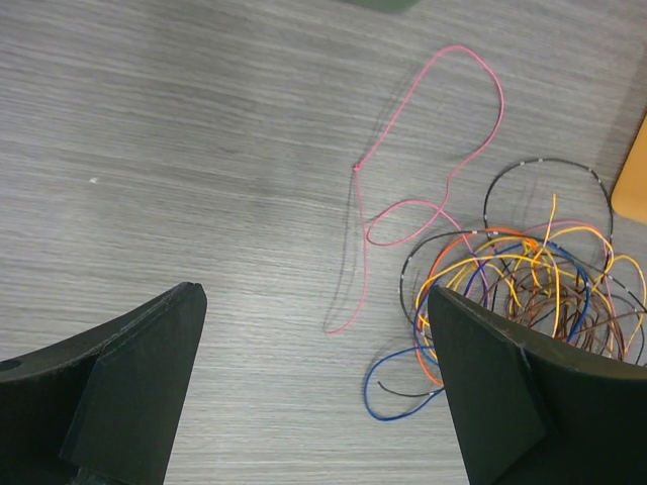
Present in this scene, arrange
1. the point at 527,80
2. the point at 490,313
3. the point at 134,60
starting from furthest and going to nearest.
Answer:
the point at 527,80 > the point at 134,60 > the point at 490,313

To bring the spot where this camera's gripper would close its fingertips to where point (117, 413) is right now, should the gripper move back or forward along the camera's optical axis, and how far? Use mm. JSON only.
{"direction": "back", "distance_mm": 64}

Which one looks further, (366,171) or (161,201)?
(366,171)

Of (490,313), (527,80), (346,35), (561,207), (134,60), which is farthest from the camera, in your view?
(561,207)

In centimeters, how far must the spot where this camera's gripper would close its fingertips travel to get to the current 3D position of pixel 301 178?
11.4

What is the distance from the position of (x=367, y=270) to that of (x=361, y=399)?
10.2 cm

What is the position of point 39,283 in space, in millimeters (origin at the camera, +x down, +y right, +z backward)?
(23, -166, -229)

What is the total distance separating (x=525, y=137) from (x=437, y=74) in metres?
0.08

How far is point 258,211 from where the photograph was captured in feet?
0.81

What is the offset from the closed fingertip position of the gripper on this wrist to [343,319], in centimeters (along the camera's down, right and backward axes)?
(3.4, 1.6, -12.8)

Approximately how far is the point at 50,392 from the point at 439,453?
1.093 feet

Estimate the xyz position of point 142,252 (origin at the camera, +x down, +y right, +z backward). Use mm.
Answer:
(4, -109, -237)

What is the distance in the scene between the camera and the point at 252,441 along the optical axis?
11.23 inches

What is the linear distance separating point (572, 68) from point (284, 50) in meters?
0.20

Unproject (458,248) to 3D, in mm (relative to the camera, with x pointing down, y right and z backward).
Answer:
(2, 95, -282)

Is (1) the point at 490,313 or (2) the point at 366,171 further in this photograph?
(2) the point at 366,171

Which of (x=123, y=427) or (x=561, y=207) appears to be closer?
(x=123, y=427)

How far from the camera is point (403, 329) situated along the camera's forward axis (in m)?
0.29

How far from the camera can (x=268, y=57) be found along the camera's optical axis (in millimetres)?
225

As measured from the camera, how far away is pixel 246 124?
232 millimetres

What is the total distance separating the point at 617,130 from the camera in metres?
0.29

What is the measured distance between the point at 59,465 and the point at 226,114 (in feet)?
0.64

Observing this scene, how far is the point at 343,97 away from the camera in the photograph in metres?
0.24

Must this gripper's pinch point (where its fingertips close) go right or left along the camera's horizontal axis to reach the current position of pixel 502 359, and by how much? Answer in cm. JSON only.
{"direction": "right", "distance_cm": 4.3}

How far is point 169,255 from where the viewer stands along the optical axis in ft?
0.79

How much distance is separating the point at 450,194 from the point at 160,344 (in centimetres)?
21.8

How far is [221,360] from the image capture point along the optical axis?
265 mm
